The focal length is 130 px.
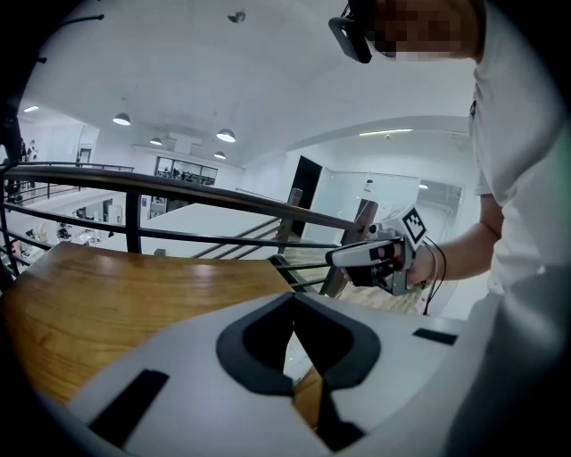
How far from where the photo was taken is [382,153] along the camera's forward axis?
2.803 m

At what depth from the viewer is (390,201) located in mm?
2642

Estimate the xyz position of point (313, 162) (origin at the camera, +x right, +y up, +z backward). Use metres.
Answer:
(0.721, 1.967, -3.712)

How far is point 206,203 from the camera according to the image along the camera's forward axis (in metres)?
0.508

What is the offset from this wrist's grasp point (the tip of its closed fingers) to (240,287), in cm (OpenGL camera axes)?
(-17.1, -14.6, -30.3)

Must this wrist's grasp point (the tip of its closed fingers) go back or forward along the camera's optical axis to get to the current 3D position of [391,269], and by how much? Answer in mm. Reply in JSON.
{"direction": "forward", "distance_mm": 96}

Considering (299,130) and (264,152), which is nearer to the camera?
(299,130)

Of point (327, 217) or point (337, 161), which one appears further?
point (337, 161)

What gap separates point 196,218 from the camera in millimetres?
1718

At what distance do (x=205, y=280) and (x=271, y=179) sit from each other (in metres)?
3.751

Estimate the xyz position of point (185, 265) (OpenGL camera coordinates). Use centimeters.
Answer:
(-38.0, -13.6, -41.0)

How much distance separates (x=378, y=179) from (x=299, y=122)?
231.3cm

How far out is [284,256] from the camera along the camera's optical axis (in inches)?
108.45

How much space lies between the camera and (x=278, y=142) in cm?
293.7

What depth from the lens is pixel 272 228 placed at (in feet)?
8.160

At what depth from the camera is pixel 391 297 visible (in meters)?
1.968

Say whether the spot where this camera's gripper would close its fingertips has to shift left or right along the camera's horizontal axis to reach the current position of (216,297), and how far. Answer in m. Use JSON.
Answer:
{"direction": "left", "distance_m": 0.218}

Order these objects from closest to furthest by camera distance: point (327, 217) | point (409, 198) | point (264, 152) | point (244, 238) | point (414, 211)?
point (414, 211) → point (244, 238) → point (327, 217) → point (409, 198) → point (264, 152)

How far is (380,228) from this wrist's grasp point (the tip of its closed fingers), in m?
0.222

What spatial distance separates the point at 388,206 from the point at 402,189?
50.5 centimetres

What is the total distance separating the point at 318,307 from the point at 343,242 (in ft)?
3.866

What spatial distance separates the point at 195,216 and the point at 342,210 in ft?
11.676

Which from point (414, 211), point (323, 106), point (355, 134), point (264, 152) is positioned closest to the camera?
point (414, 211)

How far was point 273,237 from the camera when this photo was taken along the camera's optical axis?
2611 mm

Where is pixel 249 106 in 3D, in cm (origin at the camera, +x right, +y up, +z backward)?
(-112.1, 343.0, -293.4)

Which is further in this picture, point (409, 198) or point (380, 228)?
point (409, 198)

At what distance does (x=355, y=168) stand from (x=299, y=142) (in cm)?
204.9
